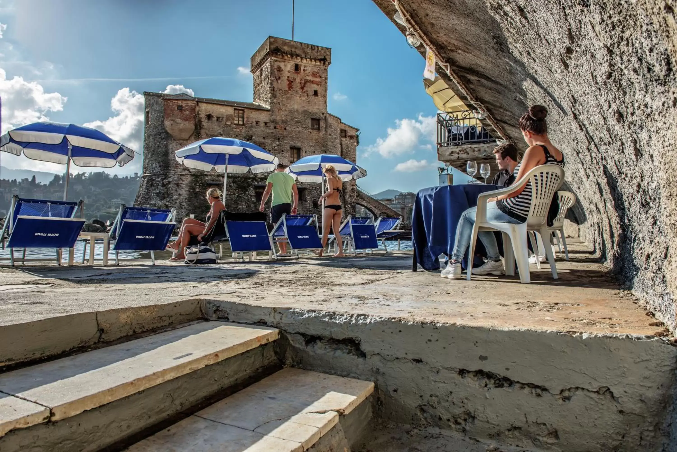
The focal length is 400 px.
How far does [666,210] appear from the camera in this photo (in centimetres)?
134

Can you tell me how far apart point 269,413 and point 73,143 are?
623 cm

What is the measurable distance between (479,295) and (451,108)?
34.9 ft

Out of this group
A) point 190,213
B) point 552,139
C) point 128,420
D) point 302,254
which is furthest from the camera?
point 190,213

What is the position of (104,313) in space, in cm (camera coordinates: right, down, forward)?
(-88, 33, 153)

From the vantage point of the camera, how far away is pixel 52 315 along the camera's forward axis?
140cm

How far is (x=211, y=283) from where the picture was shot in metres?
2.71

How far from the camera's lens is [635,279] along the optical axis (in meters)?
1.96

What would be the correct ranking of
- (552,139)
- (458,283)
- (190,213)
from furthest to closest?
1. (190,213)
2. (552,139)
3. (458,283)

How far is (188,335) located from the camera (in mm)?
1561

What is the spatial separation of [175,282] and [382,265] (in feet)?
7.42

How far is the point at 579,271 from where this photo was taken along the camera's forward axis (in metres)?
3.22

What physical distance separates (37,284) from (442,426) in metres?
2.78

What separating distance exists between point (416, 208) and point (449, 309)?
1.85m

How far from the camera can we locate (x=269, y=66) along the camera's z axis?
26766 mm

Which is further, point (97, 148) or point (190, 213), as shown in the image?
point (190, 213)

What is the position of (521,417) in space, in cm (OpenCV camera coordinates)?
(59, 62, 130)

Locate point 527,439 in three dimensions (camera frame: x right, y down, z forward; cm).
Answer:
(61, 69, 130)

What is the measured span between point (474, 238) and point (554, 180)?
621 mm

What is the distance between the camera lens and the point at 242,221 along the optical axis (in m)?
5.70

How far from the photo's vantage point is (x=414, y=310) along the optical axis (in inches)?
64.1

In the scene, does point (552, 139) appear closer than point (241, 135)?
Yes
